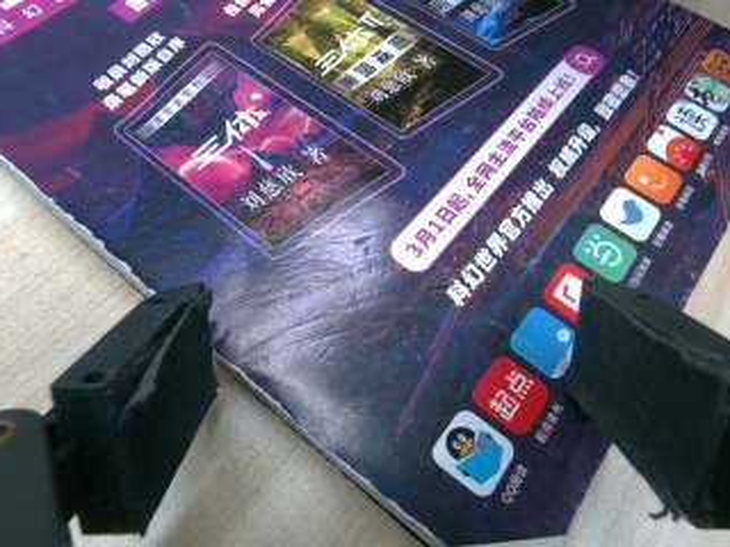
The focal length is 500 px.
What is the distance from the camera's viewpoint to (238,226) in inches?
4.44

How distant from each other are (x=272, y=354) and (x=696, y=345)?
71mm

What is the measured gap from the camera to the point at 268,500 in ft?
0.310

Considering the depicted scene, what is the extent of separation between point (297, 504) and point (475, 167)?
89 millimetres

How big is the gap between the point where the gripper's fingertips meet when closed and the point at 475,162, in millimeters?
44

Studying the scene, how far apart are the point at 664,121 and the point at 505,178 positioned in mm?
55

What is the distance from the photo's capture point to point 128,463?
0.060 m

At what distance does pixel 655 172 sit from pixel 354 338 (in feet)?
0.308

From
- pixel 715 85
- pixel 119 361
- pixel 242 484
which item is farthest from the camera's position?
pixel 715 85

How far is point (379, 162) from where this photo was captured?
12.5 cm

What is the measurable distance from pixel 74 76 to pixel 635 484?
166mm

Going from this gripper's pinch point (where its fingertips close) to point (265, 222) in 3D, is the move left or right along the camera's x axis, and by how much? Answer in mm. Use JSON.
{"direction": "left", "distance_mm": 30}

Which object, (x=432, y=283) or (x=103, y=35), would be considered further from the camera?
(x=103, y=35)

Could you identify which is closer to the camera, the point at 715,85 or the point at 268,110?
the point at 268,110

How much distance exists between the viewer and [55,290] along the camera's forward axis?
0.110 m

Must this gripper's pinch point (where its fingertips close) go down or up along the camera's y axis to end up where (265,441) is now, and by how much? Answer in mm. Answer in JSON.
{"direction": "down", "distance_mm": 26}

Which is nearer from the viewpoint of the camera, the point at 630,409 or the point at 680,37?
the point at 630,409

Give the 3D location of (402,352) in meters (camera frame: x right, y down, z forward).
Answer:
(0.008, 0.016, 0.102)

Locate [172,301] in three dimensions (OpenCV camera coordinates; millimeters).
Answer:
(-31, 5, 79)

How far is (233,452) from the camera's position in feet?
0.321

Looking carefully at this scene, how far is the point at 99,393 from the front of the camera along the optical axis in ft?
0.185

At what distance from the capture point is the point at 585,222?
0.401 ft

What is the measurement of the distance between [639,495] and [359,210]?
8.5cm

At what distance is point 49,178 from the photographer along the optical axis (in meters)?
0.112

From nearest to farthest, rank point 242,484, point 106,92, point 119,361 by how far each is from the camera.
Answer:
point 119,361 → point 242,484 → point 106,92

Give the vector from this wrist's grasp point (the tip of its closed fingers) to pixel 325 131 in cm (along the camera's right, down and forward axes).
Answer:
(-1.7, -4.5, 1.5)

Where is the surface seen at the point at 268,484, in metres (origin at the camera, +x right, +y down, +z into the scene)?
(-0.019, 0.041, 0.096)
